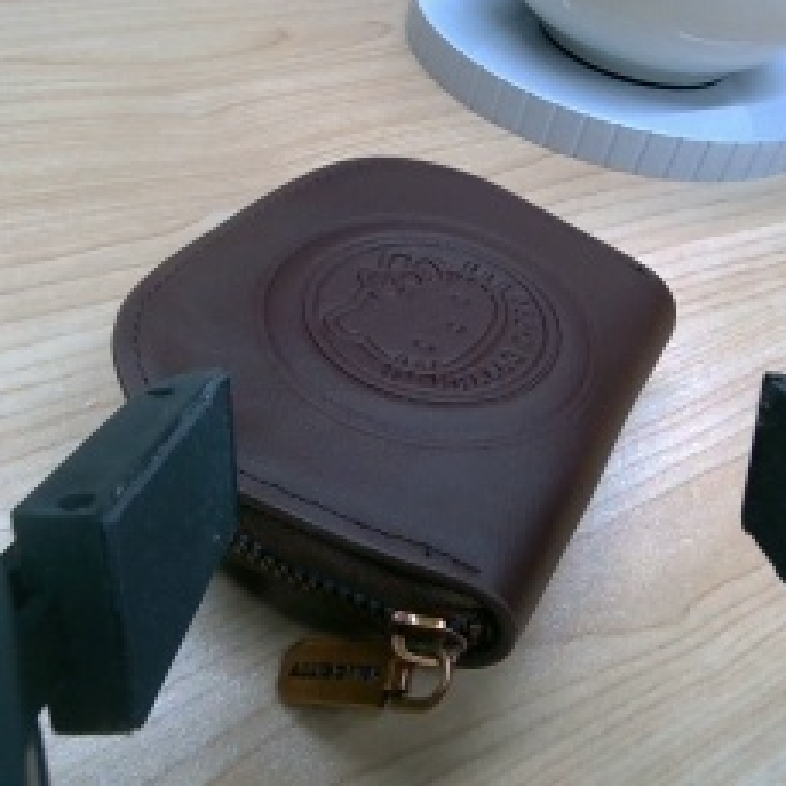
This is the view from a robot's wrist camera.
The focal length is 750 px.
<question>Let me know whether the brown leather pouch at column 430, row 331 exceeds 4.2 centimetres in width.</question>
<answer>yes</answer>
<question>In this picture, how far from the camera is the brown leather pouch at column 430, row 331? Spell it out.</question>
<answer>fourteen centimetres</answer>
